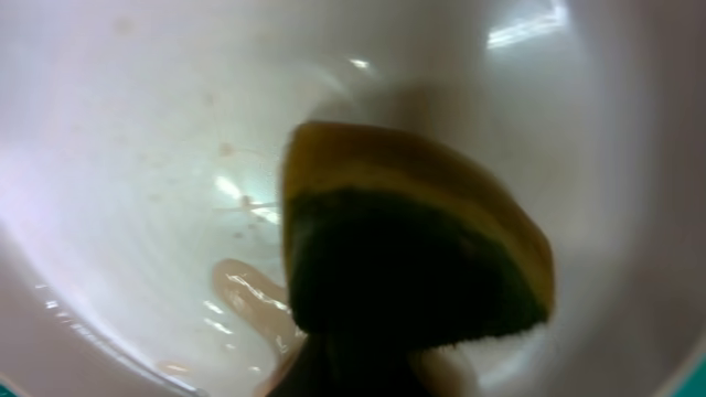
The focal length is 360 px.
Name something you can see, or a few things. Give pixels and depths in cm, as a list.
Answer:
- yellow-and-green sponge (408, 221): 8.2 cm

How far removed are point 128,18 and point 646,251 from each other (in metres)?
0.125

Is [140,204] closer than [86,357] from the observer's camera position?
Yes

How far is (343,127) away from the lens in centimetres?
7.7

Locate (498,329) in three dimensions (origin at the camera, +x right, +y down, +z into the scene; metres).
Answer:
(0.038, 0.034, 0.091)

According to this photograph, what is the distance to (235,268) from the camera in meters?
0.100

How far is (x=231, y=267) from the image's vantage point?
10.1cm

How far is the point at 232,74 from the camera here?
0.254ft

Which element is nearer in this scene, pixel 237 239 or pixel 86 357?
pixel 237 239

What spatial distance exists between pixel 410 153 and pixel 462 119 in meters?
0.013

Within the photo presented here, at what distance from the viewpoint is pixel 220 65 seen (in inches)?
3.03

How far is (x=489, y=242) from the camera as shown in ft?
0.270

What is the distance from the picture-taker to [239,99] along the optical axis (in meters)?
0.079

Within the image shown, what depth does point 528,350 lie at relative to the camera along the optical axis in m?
0.093

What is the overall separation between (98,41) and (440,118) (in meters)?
0.077

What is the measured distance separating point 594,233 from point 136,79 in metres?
0.109

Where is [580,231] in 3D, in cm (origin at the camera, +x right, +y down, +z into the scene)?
(5.2, 0.8, 8.0)

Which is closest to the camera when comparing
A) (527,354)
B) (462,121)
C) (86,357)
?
(462,121)
